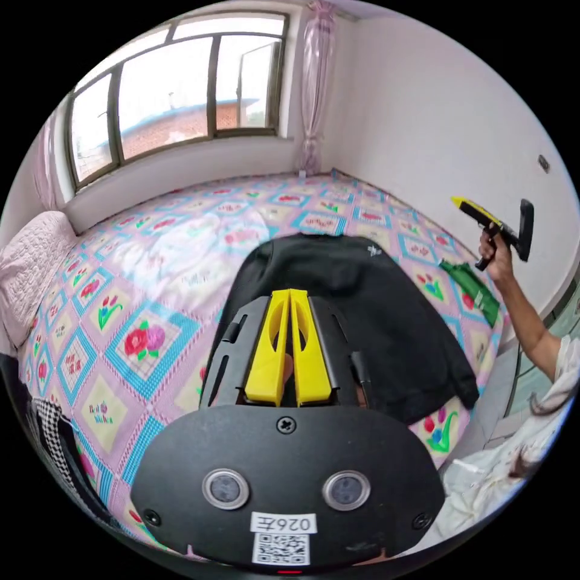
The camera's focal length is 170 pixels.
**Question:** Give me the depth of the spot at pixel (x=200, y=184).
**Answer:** Close to 1280 millimeters.

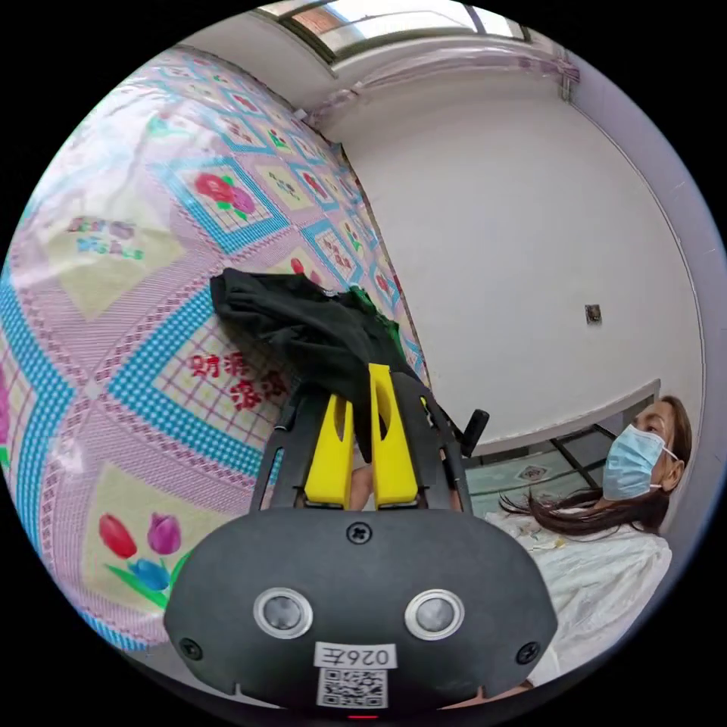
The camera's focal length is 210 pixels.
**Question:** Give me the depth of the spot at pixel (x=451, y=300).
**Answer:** Close to 1060 millimeters.

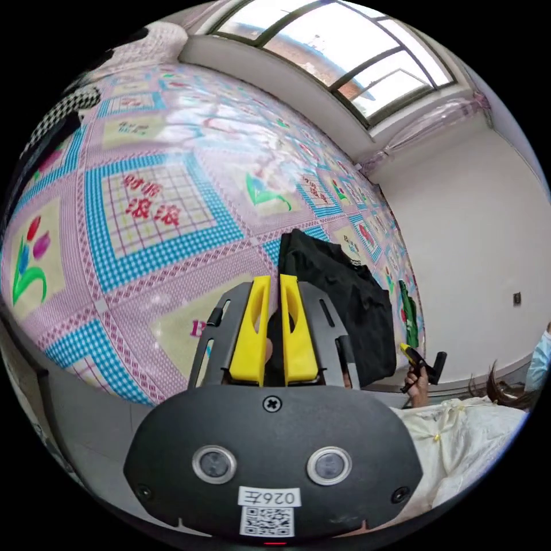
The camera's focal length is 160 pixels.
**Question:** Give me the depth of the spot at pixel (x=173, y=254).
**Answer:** Close to 216 millimeters.

